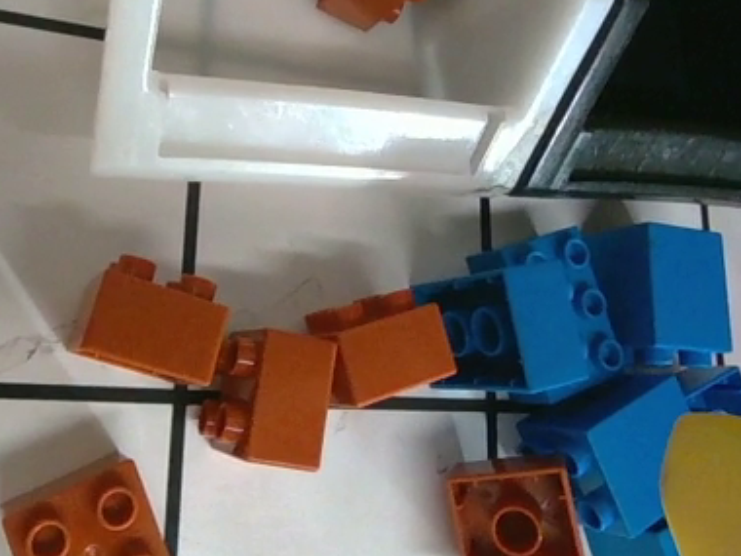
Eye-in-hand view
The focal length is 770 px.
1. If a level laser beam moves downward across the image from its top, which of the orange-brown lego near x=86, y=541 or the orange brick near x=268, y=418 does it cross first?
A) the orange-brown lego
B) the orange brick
B
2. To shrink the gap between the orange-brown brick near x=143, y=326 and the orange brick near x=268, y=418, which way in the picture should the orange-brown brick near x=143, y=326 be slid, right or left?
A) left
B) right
B
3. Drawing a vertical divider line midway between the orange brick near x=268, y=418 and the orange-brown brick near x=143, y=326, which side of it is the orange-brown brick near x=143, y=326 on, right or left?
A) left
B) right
A
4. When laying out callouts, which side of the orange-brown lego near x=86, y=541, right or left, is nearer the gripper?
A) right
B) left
A
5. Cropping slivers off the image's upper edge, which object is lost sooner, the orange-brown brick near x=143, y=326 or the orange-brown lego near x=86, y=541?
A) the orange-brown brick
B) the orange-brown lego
A
